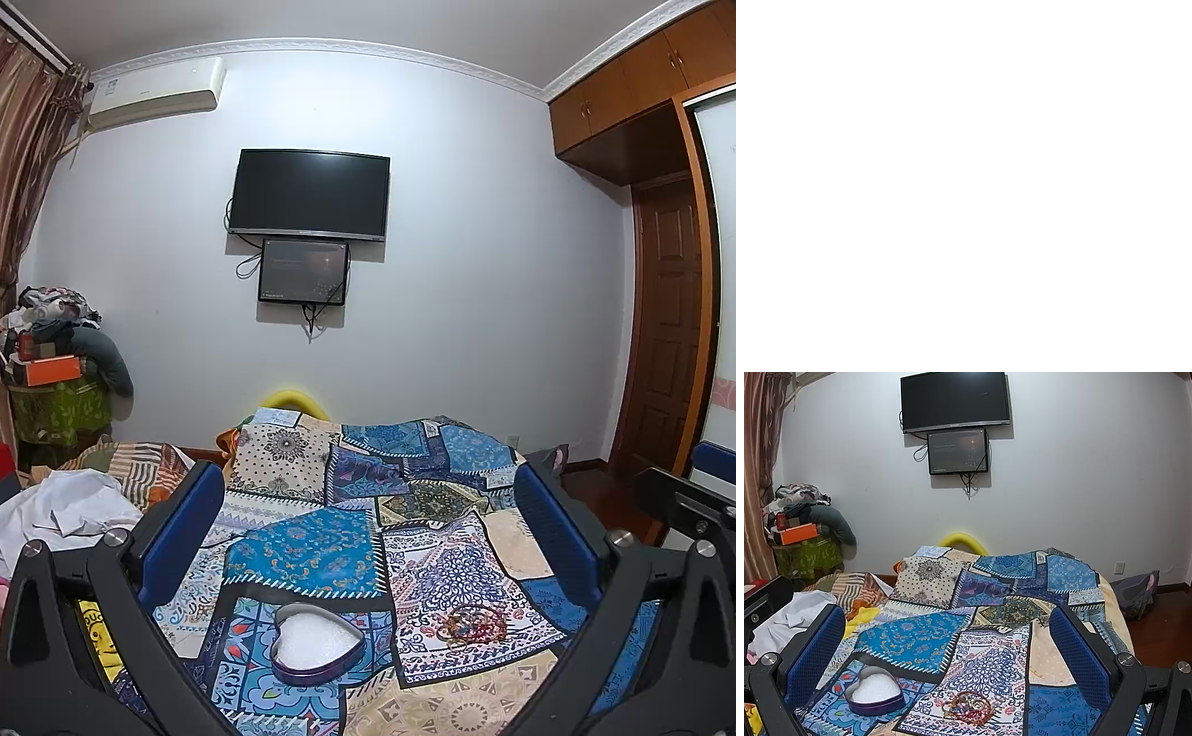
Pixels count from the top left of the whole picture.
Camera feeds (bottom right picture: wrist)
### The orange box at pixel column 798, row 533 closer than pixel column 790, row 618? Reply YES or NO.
NO.

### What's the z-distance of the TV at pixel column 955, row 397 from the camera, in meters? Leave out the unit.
1.373

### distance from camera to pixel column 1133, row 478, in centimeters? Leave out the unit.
142.1

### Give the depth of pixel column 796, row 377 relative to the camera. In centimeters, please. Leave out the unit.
135.7

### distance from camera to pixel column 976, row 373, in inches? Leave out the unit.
51.1

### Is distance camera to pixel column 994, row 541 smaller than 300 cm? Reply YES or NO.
YES.

